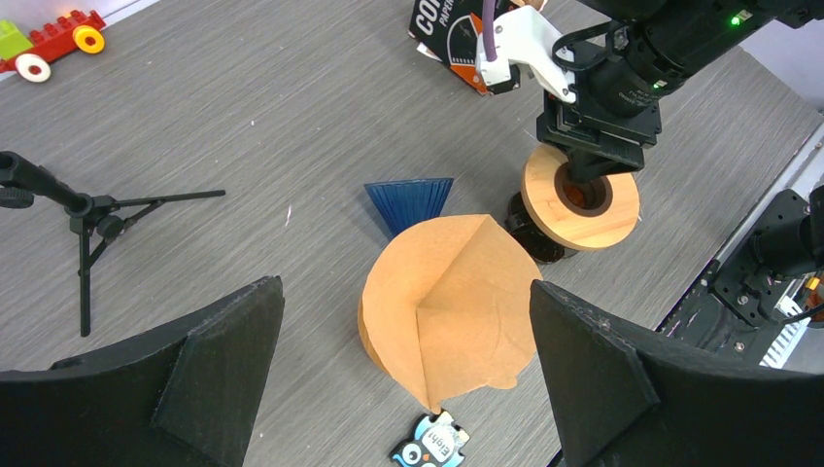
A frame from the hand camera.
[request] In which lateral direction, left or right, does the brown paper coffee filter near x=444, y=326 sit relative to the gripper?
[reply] Right
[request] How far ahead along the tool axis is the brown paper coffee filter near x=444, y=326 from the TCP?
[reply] 2.2 inches
